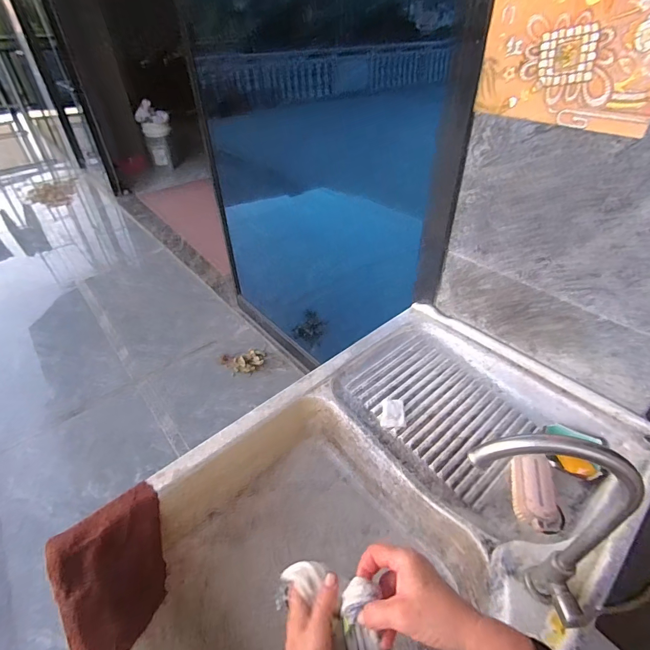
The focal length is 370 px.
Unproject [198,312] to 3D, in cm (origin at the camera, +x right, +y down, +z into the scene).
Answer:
(-69.4, -6.6, 206.1)

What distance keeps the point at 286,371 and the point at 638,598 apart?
5.783 ft

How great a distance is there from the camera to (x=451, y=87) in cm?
67.7

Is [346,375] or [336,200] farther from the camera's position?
[336,200]

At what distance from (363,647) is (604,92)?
2.474 ft

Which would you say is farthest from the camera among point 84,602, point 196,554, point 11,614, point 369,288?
point 369,288

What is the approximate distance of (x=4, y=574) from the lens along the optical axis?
3.662 ft

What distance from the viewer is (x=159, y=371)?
1750mm

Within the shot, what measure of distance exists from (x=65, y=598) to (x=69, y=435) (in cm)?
121.8

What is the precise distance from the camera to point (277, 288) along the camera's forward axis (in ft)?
6.619

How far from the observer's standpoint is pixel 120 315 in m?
2.038

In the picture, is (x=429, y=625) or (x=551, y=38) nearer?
(x=429, y=625)

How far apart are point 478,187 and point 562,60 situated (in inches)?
8.57

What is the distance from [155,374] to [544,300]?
1.603 m

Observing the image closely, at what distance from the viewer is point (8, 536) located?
1200 mm

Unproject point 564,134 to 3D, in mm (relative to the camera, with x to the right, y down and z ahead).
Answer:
(373, -297, 584)

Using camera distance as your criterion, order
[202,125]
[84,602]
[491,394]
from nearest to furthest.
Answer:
[84,602]
[491,394]
[202,125]

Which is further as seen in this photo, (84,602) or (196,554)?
(196,554)

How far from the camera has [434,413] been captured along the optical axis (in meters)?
0.757

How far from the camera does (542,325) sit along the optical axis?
0.743m

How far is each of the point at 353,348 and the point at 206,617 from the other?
55.7 centimetres

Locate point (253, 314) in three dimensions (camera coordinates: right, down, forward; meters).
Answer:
(-0.371, -0.054, 1.935)

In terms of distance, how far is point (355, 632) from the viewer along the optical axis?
36.3cm
